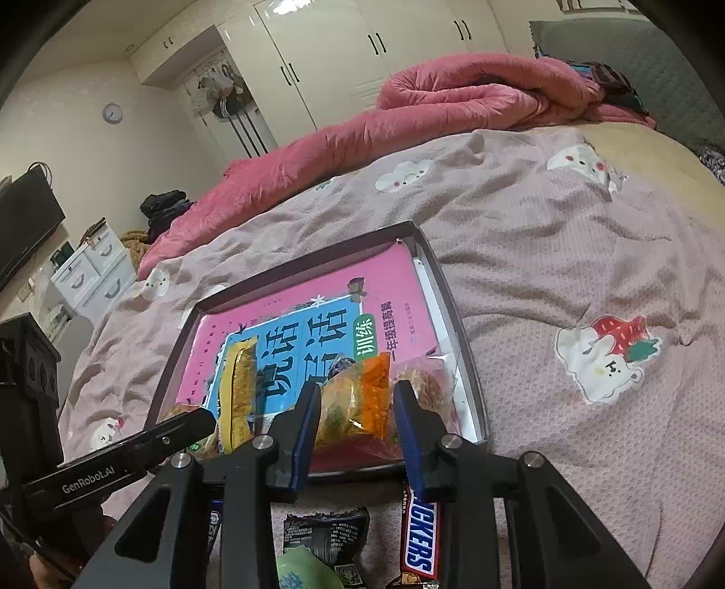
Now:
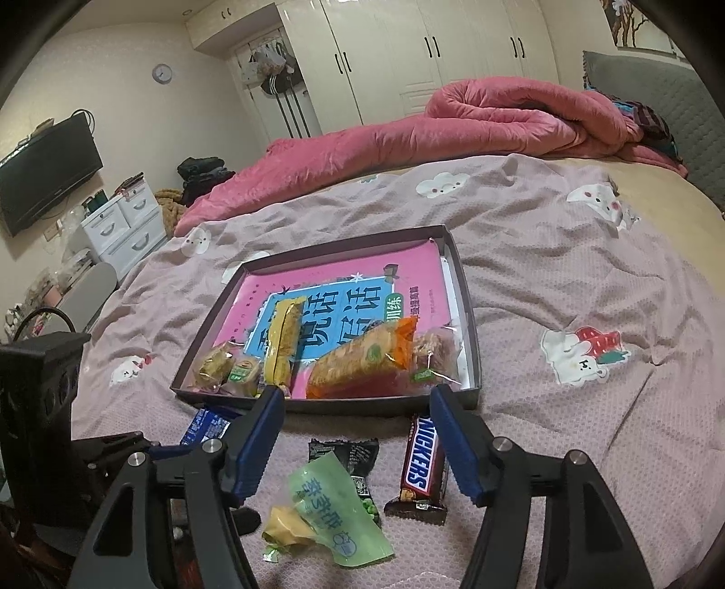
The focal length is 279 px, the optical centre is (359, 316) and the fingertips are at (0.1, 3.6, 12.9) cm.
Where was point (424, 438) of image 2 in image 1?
[422, 511]
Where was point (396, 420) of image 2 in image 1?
[385, 483]
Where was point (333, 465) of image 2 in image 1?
[309, 559]
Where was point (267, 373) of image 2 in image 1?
[224, 440]
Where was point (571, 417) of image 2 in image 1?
[607, 444]
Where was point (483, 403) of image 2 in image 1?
[495, 448]
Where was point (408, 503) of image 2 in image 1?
[411, 586]
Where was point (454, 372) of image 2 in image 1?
[451, 415]
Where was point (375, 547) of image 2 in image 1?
out of view
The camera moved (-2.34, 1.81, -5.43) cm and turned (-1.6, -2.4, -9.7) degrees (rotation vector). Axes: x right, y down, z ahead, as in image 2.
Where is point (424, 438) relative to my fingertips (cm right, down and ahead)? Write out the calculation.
In image 1: (422, 511)
Lens distortion: too large to triangulate
Depth: about 16.9 cm
Right of the camera: about 4.4 cm
Down from the camera: about 8.1 cm
Offset = (right, down, depth) - fingertips = (4.4, 8.1, 16.9) - (0.1, 3.6, 12.9) = (4.3, 4.5, 4.0) cm
Between the fingers? no
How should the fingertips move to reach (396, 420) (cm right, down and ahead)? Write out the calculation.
In image 1: (385, 483)
Lens distortion: too large to triangulate
Depth: about 19.8 cm
Right of the camera: about 2.8 cm
Down from the camera: about 7.8 cm
Offset = (right, down, depth) - fingertips = (2.8, 7.8, 19.8) - (0.1, 3.6, 12.9) = (2.7, 4.2, 6.9) cm
Between the fingers? no
